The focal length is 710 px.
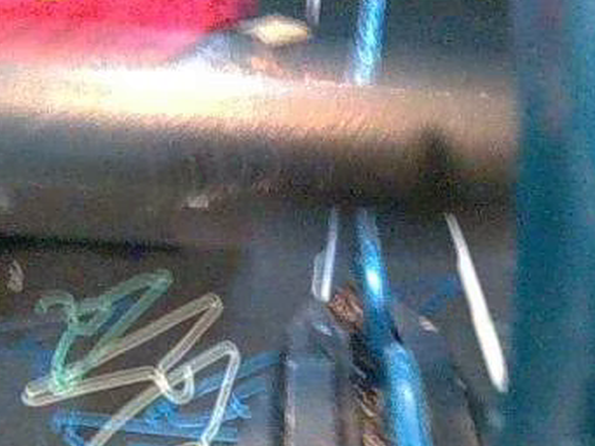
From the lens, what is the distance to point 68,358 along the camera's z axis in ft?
3.761

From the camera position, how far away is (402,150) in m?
0.081

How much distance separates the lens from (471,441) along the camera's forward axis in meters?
0.073

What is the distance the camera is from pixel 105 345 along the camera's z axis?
117.1cm

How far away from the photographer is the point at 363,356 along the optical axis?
0.085 m

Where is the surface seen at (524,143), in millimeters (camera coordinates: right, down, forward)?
(17, -6, 54)

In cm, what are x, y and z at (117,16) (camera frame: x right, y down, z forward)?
(-29.9, -34.4, 117.0)

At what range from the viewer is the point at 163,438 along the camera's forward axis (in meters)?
1.028

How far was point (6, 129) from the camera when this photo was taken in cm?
7.5

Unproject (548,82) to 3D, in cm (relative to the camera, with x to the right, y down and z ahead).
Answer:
(1.9, -1.0, 5.3)

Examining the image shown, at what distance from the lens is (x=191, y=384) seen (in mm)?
1112

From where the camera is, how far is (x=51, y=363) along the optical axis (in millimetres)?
1135
